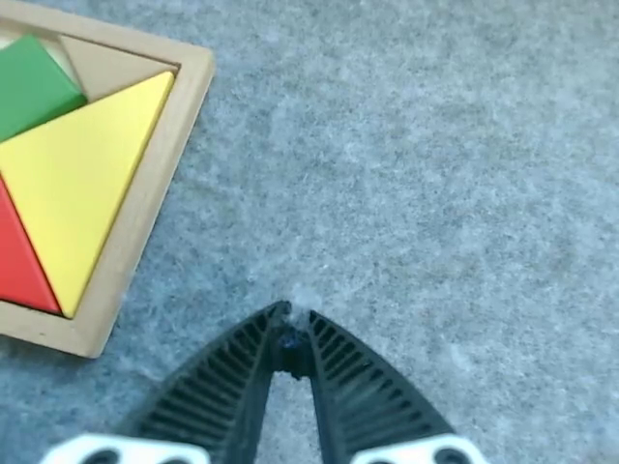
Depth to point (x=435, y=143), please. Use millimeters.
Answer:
178 millimeters
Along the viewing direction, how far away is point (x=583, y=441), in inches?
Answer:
5.8 inches
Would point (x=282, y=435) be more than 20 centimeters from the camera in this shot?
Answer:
no
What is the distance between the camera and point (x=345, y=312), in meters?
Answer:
0.155 meters
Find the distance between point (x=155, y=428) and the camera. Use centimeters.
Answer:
8.3 centimeters
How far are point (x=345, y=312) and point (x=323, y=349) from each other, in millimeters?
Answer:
48 millimeters
